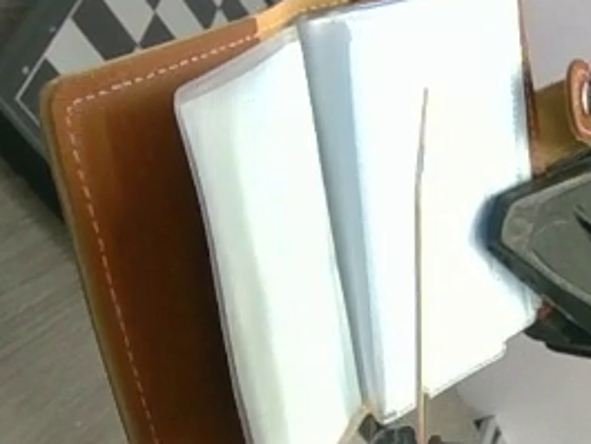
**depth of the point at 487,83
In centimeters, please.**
24.6 cm.

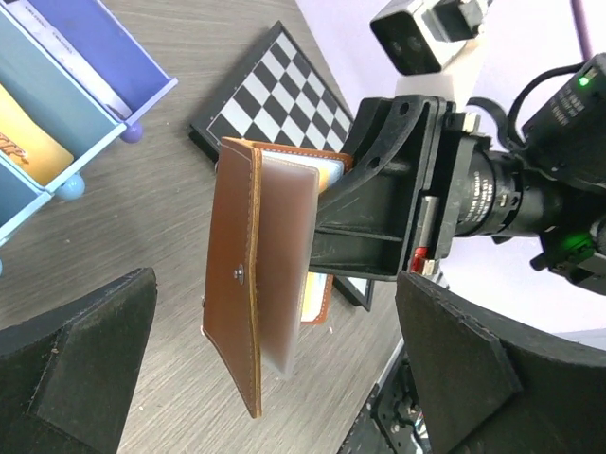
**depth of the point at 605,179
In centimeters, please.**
23.6 cm.

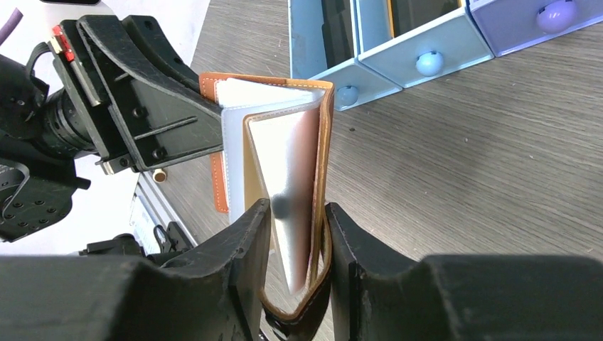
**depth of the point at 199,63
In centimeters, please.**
56.0 cm.

